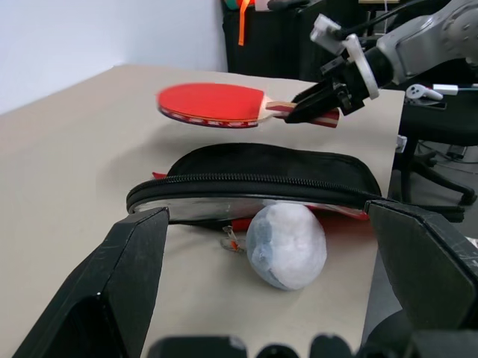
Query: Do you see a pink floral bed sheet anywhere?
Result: No
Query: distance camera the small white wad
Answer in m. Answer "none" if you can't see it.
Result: 0.21 metres
